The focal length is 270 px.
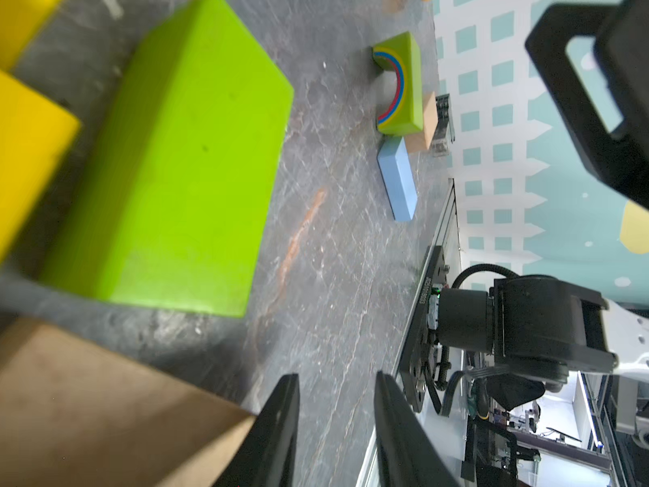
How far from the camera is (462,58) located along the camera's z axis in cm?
43.3

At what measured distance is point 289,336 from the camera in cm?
11.9

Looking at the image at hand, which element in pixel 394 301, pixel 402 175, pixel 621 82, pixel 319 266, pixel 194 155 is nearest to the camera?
pixel 194 155

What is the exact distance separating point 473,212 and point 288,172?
0.54 meters

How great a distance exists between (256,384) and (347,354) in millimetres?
73

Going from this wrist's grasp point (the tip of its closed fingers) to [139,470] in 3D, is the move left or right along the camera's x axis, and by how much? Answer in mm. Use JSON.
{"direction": "left", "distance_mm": 41}

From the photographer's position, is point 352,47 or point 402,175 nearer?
point 352,47

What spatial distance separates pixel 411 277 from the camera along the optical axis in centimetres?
28.3

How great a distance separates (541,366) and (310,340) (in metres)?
0.24

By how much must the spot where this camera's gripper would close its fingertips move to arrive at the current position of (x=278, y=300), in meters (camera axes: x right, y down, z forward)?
(-0.022, -0.027, 0.016)

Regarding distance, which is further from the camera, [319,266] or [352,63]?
[352,63]

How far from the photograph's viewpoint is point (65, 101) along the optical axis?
57 mm

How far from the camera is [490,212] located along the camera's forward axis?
1.750 feet

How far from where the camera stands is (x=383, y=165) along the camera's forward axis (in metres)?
0.20

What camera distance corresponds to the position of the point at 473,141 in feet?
1.59

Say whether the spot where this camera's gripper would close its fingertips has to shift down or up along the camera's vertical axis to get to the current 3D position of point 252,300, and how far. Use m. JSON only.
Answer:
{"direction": "up", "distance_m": 0.029}

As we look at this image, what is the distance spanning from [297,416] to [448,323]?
9.50 inches

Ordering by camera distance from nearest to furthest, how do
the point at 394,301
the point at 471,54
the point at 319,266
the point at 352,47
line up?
the point at 319,266, the point at 352,47, the point at 394,301, the point at 471,54

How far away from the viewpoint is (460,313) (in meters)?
0.29

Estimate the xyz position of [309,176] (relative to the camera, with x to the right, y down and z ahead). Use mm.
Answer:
(-7, -30, 130)

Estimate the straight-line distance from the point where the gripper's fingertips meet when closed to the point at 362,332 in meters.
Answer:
0.09

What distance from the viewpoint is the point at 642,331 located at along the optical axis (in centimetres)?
25.8

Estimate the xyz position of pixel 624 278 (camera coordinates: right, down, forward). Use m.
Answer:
(0.569, 0.061, 0.494)

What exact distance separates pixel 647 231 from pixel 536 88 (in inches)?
11.90

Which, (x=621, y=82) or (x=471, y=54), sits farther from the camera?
(x=471, y=54)

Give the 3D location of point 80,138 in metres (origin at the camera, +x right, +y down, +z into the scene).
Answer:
(-0.052, -0.021, 0.059)

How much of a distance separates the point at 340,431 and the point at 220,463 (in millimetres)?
104
